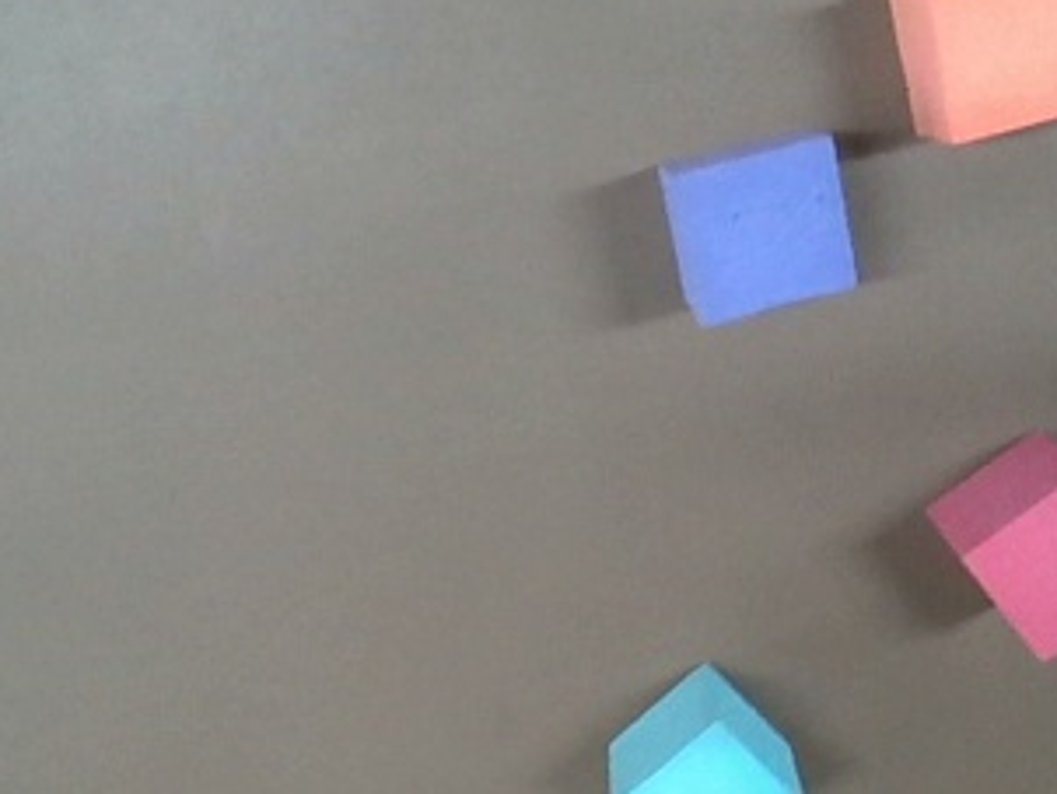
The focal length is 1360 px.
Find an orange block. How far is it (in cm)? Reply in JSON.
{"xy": [1002, 50], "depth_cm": 49.2}
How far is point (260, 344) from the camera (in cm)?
59.1
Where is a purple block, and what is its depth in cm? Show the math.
Pixel: (754, 215)
Edges: (677, 246), (846, 212)
Apparent size = sqrt((846 - 677)^2 + (246 - 212)^2) = 172 px
Physical size ≈ 6.4 cm
Distance from the camera = focal length * physical size / apparent size = 1360 * 6.4 / 172 = 50.6 cm
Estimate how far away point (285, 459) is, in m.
0.60
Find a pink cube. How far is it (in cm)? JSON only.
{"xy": [1027, 522], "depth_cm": 53.8}
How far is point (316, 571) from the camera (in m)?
0.62
